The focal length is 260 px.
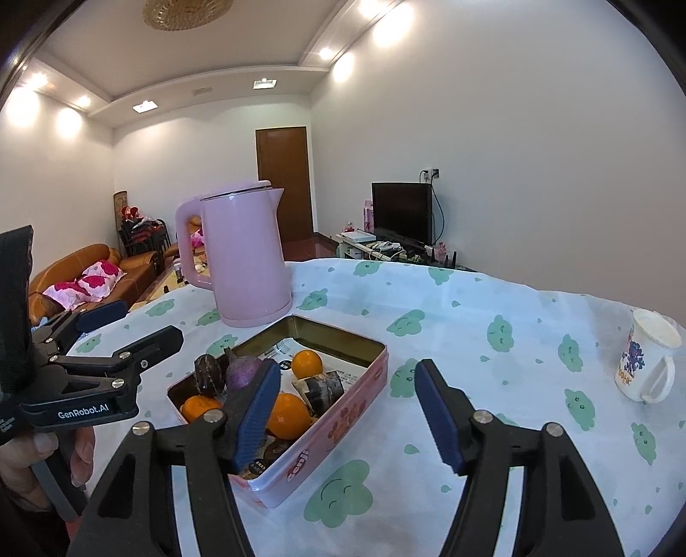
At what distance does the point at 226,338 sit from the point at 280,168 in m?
4.27

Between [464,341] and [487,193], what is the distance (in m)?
1.35

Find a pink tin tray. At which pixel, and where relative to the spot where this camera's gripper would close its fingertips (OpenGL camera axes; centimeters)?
(325, 433), offset (-1.8, -7.5, -6.3)

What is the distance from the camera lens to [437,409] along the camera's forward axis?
84 millimetres

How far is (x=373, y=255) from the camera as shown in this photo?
200.8 cm

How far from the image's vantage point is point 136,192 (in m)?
3.04

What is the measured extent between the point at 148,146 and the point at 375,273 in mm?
4733

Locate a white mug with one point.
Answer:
[647, 362]

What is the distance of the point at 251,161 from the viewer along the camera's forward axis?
146.25 inches

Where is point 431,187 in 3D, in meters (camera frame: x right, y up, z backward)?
(0.574, 0.733, -1.612)

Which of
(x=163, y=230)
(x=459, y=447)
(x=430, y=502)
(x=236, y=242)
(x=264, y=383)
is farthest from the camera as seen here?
(x=163, y=230)

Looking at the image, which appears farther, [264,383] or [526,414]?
[526,414]

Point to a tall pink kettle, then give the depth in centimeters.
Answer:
[240,256], 38.0 centimeters

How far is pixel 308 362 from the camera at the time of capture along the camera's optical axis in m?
0.28

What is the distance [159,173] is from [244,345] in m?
4.53

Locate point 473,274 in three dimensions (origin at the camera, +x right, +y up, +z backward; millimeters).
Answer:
(212, 35, -403)

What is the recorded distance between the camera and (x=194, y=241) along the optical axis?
306.1cm

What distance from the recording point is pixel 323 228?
4.16 metres

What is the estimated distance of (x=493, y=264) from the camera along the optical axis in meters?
1.40

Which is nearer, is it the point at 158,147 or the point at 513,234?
the point at 513,234
